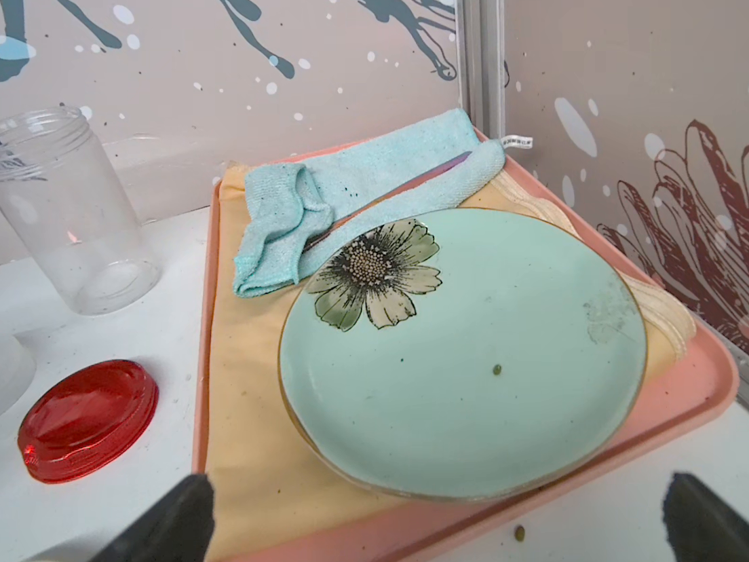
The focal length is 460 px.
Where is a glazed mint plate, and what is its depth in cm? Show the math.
Position in the image: (461, 349)
Edges: (279, 354), (645, 354)
Apparent size = 645 - 279 = 366 px
True size ≈ 18.9 cm
Depth = focal length × true size / apparent size = 460 × 18.9 / 366 = 23.8 cm
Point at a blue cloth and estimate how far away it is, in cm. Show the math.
Position in the image: (307, 194)
Edges: (243, 237), (502, 148)
Apparent size = √((502 - 243)² + (237 - 148)²) = 274 px
True size ≈ 23.3 cm
Depth = focal length × true size / apparent size = 460 × 23.3 / 274 = 39.1 cm
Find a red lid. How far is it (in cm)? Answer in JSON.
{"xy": [86, 420], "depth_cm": 24.1}
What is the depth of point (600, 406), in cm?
21.1
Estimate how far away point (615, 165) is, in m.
0.385
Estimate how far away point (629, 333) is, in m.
0.240
